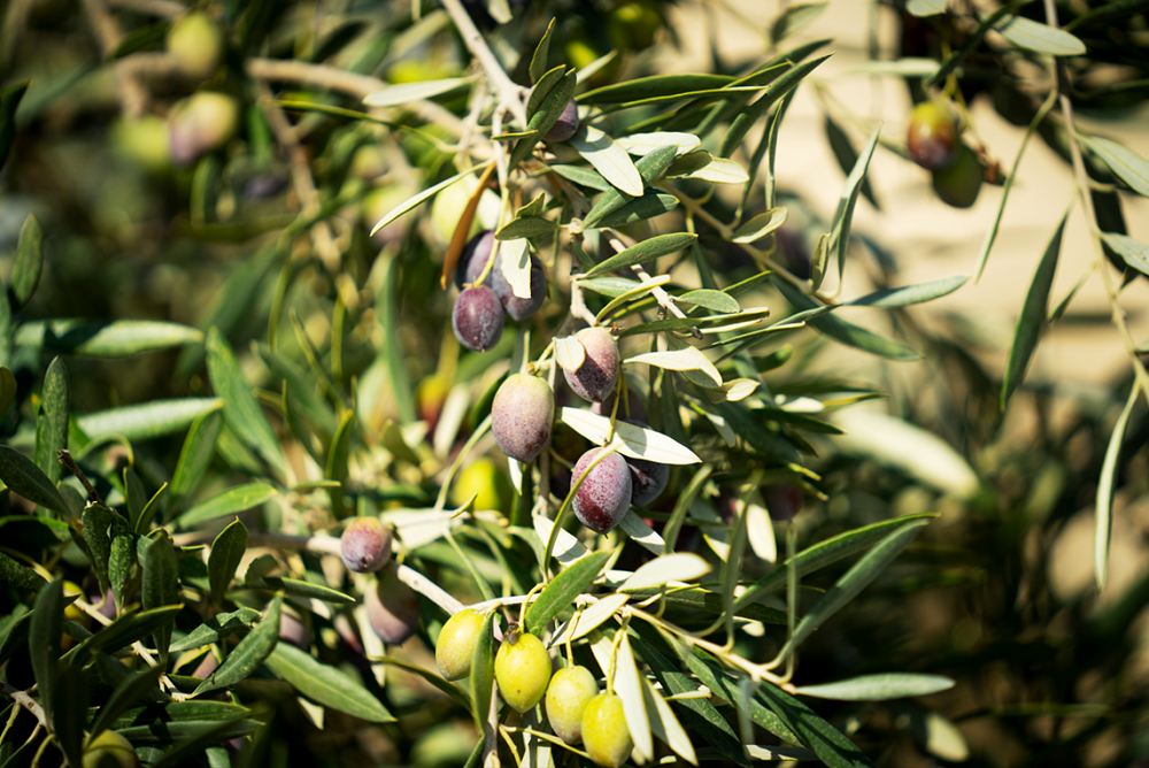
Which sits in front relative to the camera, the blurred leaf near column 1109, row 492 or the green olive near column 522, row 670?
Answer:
The green olive
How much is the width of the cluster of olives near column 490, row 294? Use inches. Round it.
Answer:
1 inch
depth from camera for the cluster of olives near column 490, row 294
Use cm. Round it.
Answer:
22 centimetres
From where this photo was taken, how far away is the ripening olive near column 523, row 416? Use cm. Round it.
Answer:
20 centimetres
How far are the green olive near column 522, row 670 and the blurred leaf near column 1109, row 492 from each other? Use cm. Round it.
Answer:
18 centimetres
